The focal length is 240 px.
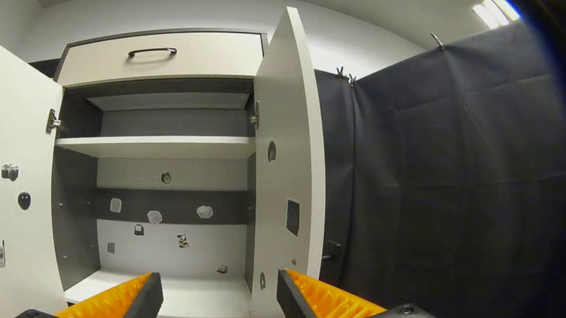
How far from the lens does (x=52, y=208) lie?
0.318m

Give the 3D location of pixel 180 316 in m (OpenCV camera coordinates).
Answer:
(-0.193, 0.389, 0.371)

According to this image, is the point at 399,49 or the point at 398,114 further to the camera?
the point at 399,49

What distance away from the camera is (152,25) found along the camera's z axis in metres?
0.926

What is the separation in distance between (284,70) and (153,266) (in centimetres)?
67.7

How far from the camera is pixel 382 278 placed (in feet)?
2.586

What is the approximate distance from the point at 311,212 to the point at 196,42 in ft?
1.574

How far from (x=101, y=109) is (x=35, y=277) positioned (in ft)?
1.876

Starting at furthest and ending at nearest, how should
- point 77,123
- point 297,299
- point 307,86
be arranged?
point 77,123
point 307,86
point 297,299

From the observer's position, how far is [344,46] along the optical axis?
1336mm

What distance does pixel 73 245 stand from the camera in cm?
38.0

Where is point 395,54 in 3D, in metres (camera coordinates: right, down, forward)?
(0.986, -0.939, 1.612)

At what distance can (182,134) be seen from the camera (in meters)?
0.641

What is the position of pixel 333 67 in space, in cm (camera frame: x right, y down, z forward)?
(30.0, -55.4, 119.7)

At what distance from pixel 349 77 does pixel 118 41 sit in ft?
3.577

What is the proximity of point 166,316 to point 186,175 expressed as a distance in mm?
438

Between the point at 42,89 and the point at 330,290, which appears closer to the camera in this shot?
the point at 330,290

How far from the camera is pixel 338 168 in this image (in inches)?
39.45

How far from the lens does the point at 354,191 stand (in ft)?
3.381

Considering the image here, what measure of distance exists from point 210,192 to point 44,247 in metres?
0.475

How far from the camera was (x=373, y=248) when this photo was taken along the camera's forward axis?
87.3 cm

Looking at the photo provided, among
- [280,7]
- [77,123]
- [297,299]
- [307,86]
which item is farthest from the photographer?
[280,7]

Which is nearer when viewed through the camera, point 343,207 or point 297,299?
point 297,299
